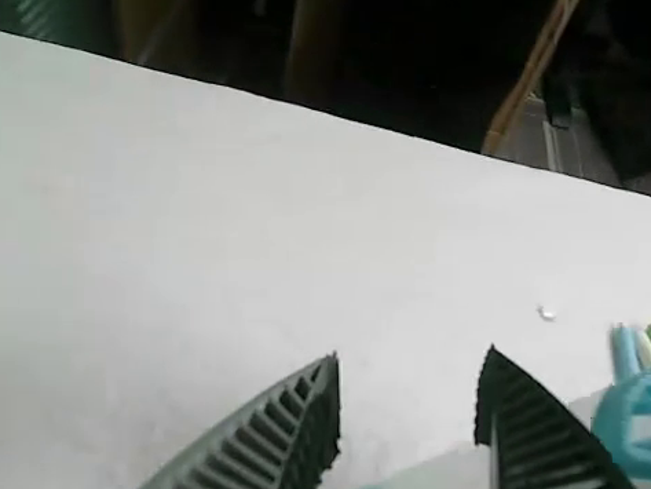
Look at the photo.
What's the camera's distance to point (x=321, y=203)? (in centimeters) Approximately 47.0 centimeters.
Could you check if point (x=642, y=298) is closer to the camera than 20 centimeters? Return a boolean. False
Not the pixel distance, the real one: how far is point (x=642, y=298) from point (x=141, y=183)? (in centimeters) It's about 38.3 centimeters.
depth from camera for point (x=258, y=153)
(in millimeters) I'd say 495 millimeters.
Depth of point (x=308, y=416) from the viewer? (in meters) Point (x=308, y=416) sits about 0.112 meters away.
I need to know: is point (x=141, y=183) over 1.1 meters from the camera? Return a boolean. False
